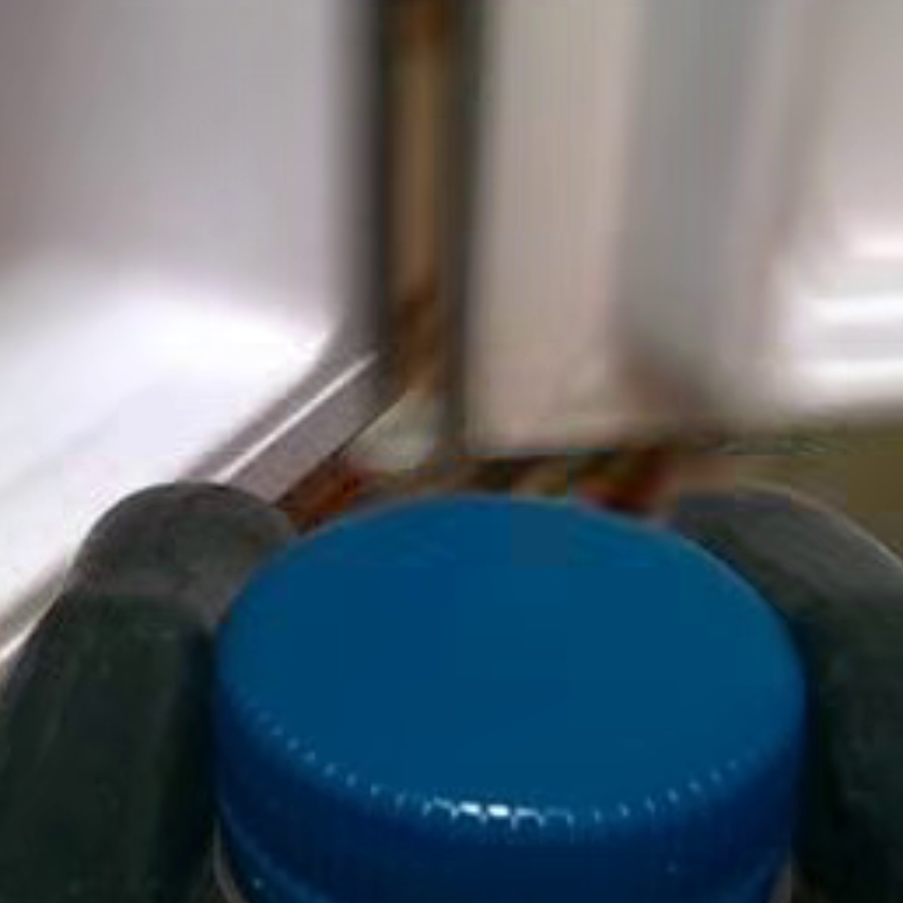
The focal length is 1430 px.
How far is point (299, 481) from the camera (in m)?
0.39
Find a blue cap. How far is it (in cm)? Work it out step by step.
Location: (509, 715)
Opposite edges: (218, 763), (796, 763)
Apparent size = 796 - 218 = 578 px
True size ≈ 2.7 cm
Distance = focal length × true size / apparent size = 1430 × 2.7 / 578 = 6.7 cm
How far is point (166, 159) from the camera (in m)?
0.39
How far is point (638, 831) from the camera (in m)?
0.06
